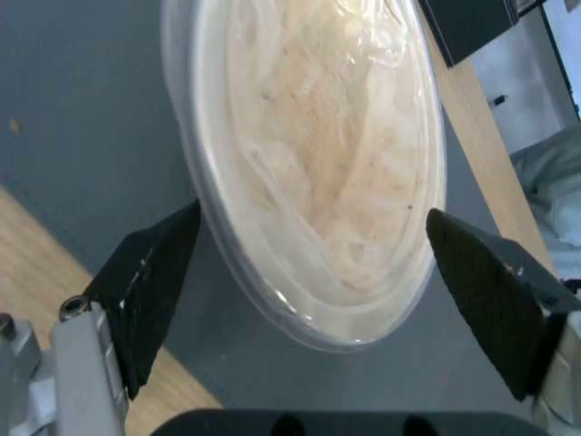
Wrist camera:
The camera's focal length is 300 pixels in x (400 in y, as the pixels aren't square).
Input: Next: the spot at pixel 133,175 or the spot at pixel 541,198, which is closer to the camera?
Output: the spot at pixel 133,175
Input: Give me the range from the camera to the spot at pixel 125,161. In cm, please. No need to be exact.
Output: roughly 13 cm
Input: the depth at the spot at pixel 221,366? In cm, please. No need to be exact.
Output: roughly 14 cm
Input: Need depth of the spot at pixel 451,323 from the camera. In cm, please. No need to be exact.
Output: roughly 30 cm
